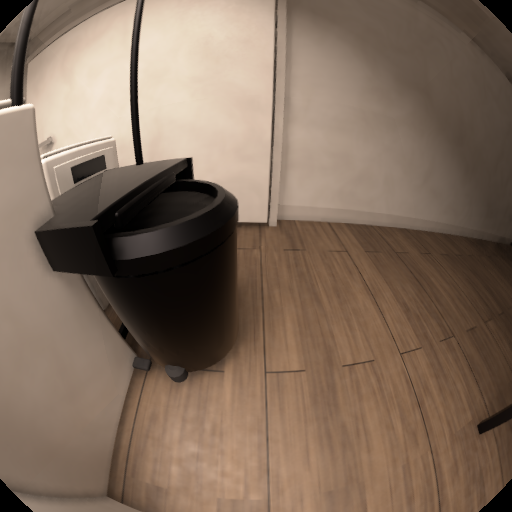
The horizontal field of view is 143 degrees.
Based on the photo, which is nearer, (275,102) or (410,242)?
(275,102)

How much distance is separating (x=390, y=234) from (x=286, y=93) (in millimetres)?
1542

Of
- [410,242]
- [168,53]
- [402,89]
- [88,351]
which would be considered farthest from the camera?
[410,242]

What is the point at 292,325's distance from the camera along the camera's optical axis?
892mm

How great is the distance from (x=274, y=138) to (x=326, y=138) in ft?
1.462

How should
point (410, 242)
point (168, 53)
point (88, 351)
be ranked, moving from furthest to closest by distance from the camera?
point (410, 242) > point (168, 53) > point (88, 351)

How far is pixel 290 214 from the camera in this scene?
5.766ft

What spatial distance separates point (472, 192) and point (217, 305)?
10.373 ft

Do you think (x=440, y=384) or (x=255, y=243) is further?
(x=255, y=243)

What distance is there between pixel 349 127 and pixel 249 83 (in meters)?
0.846

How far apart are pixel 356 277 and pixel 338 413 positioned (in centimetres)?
82.8

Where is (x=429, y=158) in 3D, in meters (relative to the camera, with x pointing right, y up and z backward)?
(1.716, 0.964, -1.339)

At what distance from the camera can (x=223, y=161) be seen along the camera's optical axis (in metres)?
1.318

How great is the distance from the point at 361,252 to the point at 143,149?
1.810 meters

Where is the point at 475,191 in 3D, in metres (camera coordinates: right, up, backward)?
(2.846, 0.836, -1.440)

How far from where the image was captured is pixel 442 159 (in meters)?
1.315

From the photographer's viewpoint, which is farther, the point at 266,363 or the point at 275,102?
the point at 275,102

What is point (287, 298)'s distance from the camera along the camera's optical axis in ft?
3.381

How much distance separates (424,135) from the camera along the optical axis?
1216 mm

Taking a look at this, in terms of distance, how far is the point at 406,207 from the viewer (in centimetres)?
167.0

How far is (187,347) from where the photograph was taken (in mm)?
561

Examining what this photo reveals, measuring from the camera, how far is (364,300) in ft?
3.308

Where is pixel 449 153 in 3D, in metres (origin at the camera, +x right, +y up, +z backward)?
(2.037, 1.079, -1.259)
